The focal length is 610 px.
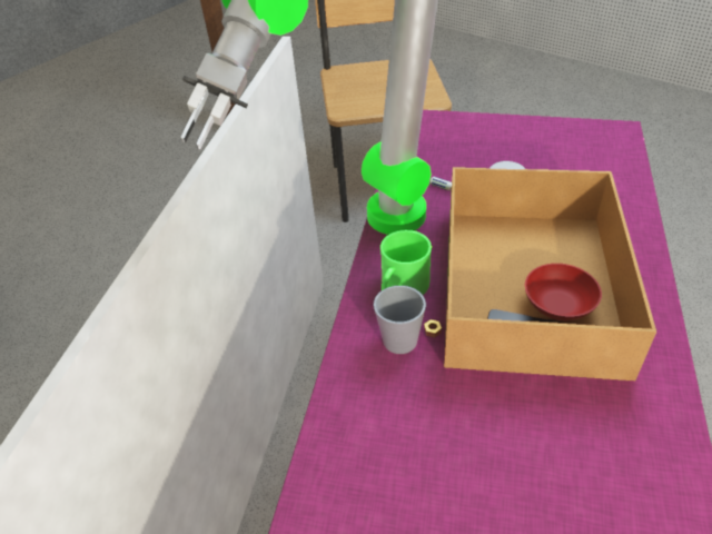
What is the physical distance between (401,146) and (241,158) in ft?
1.265

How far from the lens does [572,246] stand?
1201mm

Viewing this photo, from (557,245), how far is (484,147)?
0.372 meters

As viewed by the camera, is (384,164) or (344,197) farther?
(344,197)

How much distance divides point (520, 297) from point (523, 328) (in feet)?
0.648

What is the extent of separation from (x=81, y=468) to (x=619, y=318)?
0.890m

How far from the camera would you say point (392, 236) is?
3.690 feet

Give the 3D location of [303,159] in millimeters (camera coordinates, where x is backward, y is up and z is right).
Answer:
(-1788, 313, -154)

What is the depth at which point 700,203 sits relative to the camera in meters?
2.390

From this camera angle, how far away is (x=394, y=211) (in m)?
1.247

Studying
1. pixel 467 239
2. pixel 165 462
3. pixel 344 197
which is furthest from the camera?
pixel 344 197

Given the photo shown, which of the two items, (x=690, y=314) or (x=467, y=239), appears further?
(x=690, y=314)

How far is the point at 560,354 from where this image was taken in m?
0.952

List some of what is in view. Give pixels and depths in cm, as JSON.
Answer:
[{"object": "cup", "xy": [399, 310], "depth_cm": 105.4}, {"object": "bowl", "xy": [562, 292], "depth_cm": 110.9}, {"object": "mug", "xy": [406, 251], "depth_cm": 116.1}]

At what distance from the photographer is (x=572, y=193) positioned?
1.214 metres

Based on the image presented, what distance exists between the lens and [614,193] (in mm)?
1127

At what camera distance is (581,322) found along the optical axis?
1062 millimetres

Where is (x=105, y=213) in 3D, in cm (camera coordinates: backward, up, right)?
(-256.9, 22.6, -105.0)
